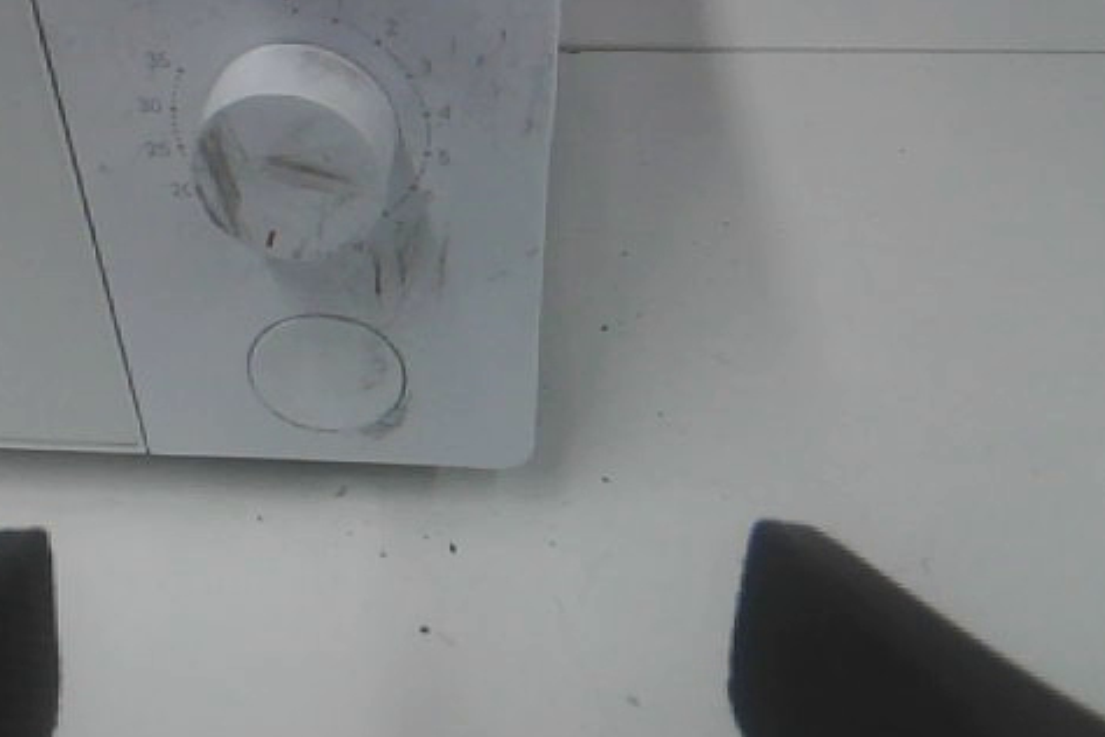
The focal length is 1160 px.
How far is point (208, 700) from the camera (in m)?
0.251
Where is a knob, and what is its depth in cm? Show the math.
Pixel: (297, 136)
Edge pixels: (270, 256), (321, 50)
Apparent span = sqrt((321 - 270)^2 + (256 - 50)^2) = 212 px
Real span ≈ 3.9 cm
Distance from the camera = focal length * real span / apparent span = 1160 * 3.9 / 212 = 21.3 cm
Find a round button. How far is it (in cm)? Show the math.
Pixel: (329, 374)
Edge pixels: (250, 373), (404, 373)
Apparent span = 404 - 250 = 154 px
Real span ≈ 3.5 cm
Distance from the camera = focal length * real span / apparent span = 1160 * 3.5 / 154 = 26.4 cm
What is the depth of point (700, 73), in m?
0.467
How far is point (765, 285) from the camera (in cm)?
35.9
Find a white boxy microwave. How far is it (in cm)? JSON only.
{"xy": [92, 120], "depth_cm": 22.5}
